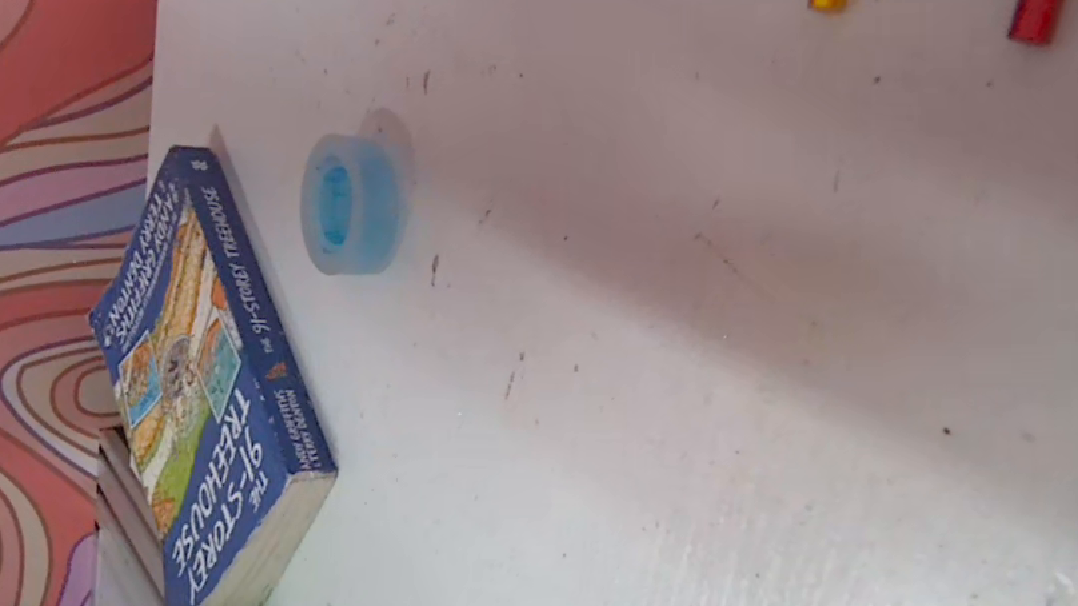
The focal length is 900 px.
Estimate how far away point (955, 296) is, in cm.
18.6
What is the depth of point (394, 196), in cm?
34.6
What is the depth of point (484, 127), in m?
0.306
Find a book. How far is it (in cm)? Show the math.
Position in the image: (232, 463)
Edge pixels: (157, 173), (265, 598)
Size in the image = sqrt((265 - 157)**2 + (598 - 173)**2) = 439 px
True size ~ 21.4 cm
Distance = focal length * true size / size in the image = 900 * 21.4 / 439 = 43.9 cm
